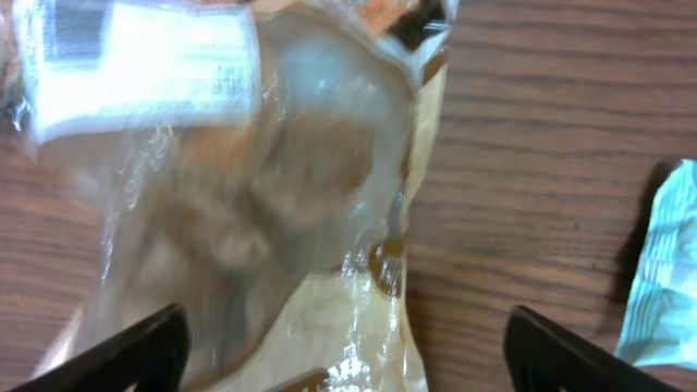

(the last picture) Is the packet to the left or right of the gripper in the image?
Right.
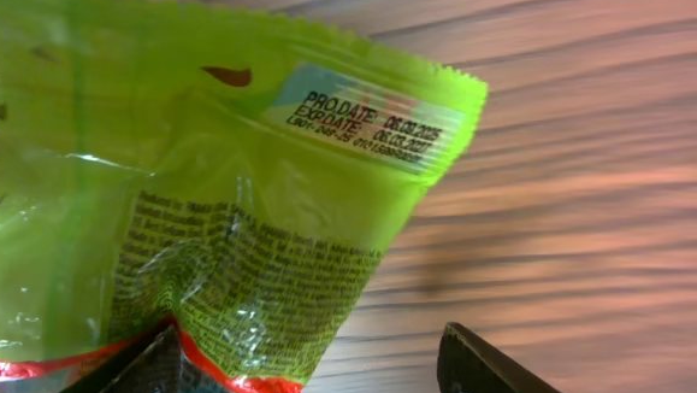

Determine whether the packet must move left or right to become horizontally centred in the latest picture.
Right.
